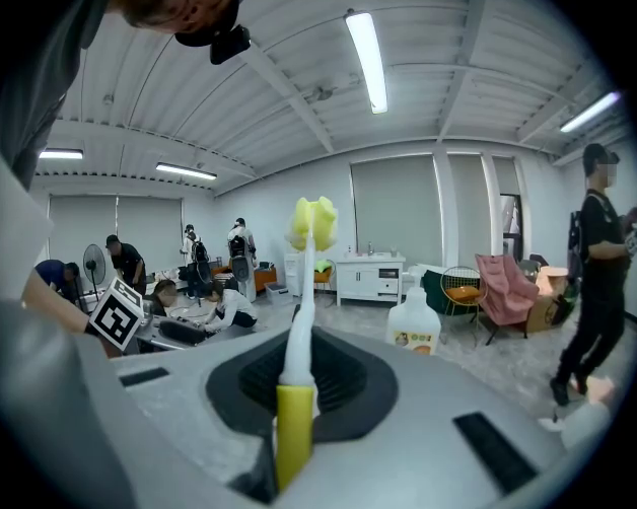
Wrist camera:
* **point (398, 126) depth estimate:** 75.2 in.
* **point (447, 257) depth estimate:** 86.2 in.
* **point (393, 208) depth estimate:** 99.3 in.
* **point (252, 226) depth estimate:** 141.6 in.
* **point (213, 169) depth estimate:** 107.5 in.
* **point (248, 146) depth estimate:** 87.1 in.
